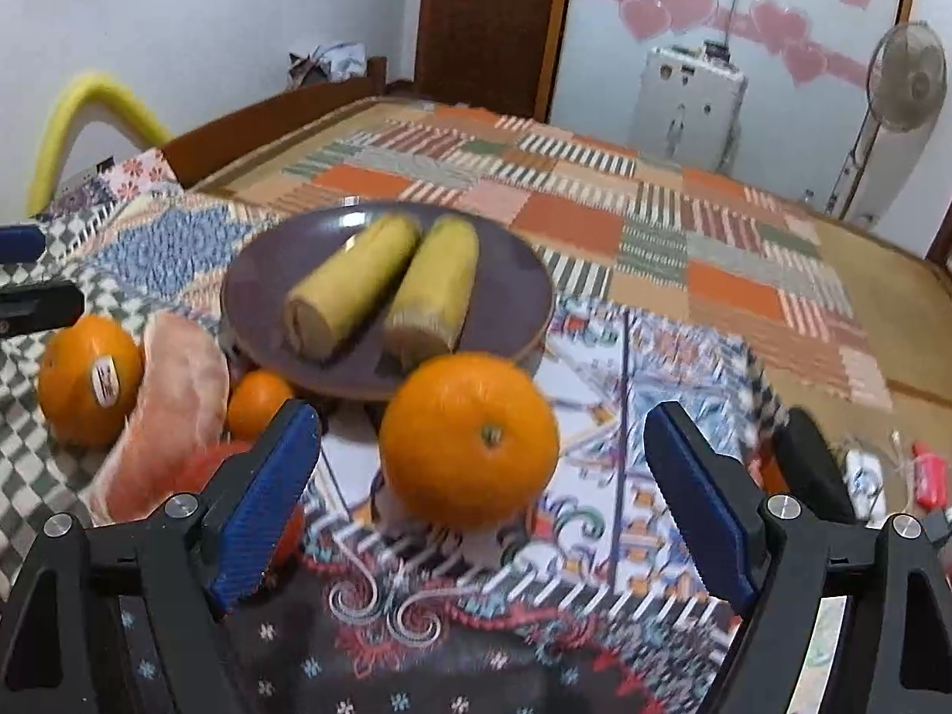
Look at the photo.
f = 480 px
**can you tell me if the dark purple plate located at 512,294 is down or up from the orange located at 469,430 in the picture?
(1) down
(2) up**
2

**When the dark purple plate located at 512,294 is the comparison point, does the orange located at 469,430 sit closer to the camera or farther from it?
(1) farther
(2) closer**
2

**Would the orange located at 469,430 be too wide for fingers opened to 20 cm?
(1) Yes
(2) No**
2

